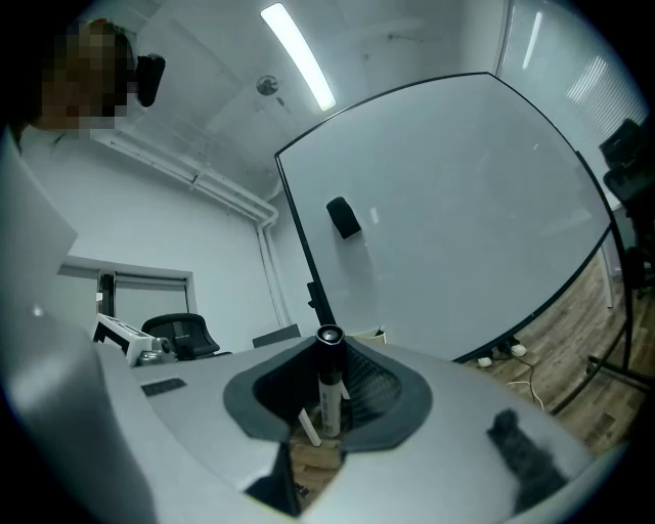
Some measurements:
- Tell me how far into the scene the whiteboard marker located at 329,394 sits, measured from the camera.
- 10.0 cm from the camera.
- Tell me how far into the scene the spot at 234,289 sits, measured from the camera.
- 167.3 cm from the camera.
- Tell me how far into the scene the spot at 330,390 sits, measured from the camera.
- 9.9 cm from the camera.
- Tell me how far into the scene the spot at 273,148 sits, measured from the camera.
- 217.2 cm from the camera.
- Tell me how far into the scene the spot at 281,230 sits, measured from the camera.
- 268.1 cm from the camera.
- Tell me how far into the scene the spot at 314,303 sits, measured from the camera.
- 40.3 cm from the camera.
